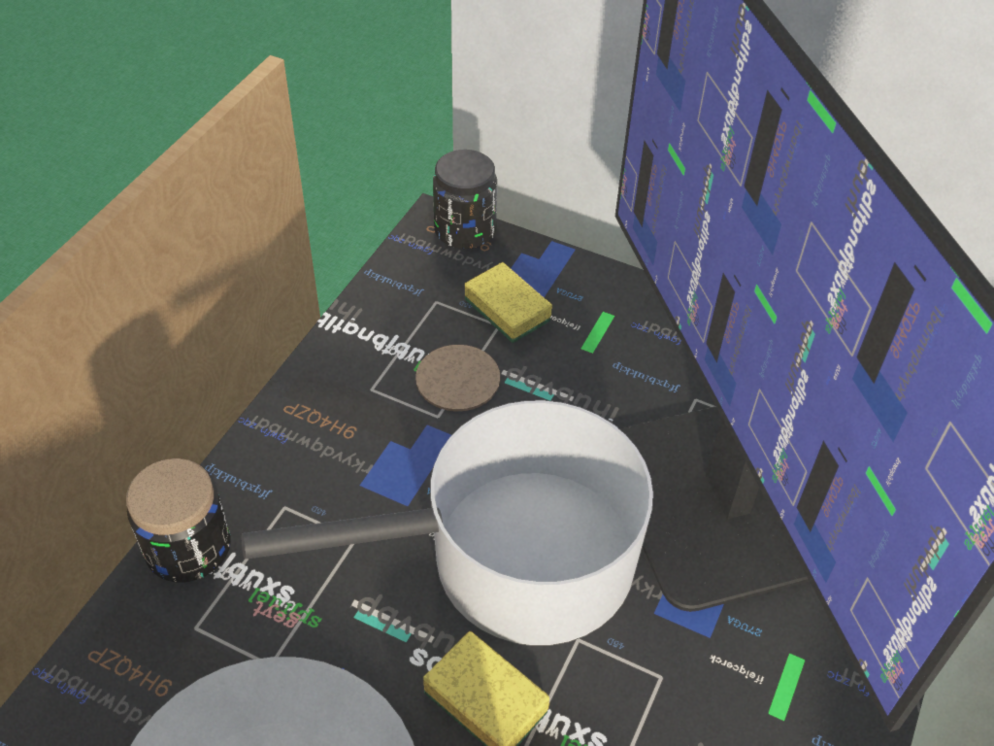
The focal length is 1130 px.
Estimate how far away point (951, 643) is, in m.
0.756
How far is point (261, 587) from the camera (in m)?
1.078
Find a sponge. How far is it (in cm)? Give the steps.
Position in the image: (508, 302)
Opposite edges: (479, 276), (537, 328)
Apparent span = √((537 - 479)² + (328 - 276)²) = 78 px
True span ≈ 9.4 cm
Depth = focal length × true span / apparent span = 1130 × 9.4 / 78 = 136.2 cm
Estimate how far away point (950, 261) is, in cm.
67.1
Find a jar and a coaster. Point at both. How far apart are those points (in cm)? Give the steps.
Jar: pixel (465, 198), depth ≈ 132.0 cm
Coaster: pixel (457, 378), depth ≈ 124.6 cm
Offset in the image plane ≈ 20.9 cm
Depth offset = 132.0 - 124.6 = 7.4 cm
Straight-line distance = √(offset in the image plane² + depth offset²) = √(20.9² + 7.4²) = 22.2 cm
